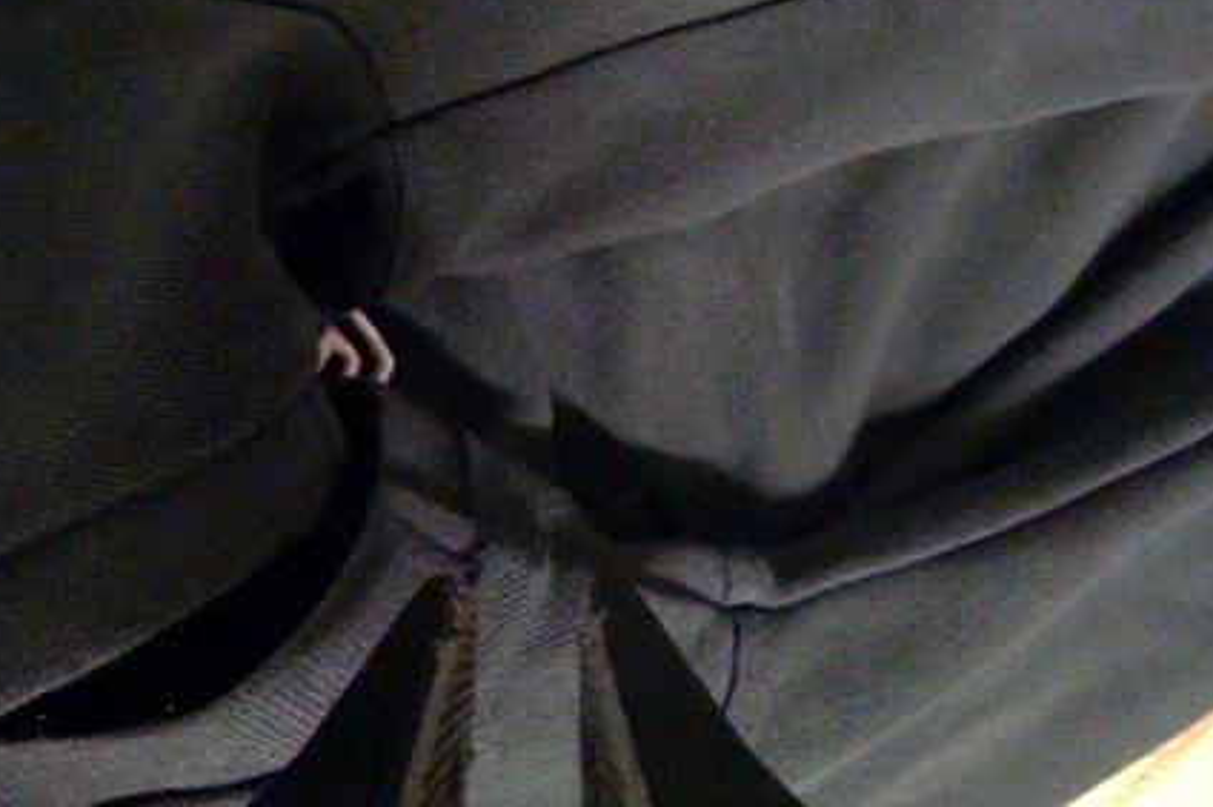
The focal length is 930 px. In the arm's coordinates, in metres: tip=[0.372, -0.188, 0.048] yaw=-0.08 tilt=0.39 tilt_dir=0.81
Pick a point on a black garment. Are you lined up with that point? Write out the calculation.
Black garment: pixel (825, 110)
Spot straight below the gripper: (470, 558)
Gap right in the image ≈ 0.057 m
Gap up in the image ≈ 0.054 m
Image right, in the arm's axes = (cos(yaw), sin(yaw)) = (cos(-0.08), sin(-0.08)) = (0.997, -0.080)
Image up, in the arm's axes = (-sin(yaw), cos(yaw)) = (0.080, 0.997)
Move = gap right × image right + gap up × image up = 0.057 × (0.997, -0.080) + 0.054 × (0.080, 0.997) = (0.061, 0.049) m
Goal = tip + move = (0.372, -0.188) + (0.061, 0.049) = (0.433, -0.139) m
Length of the move = √(0.061² + 0.049²) = 0.078 m
Lined up (within 0.02 m)? 0.078 ≥ 0.02, so no
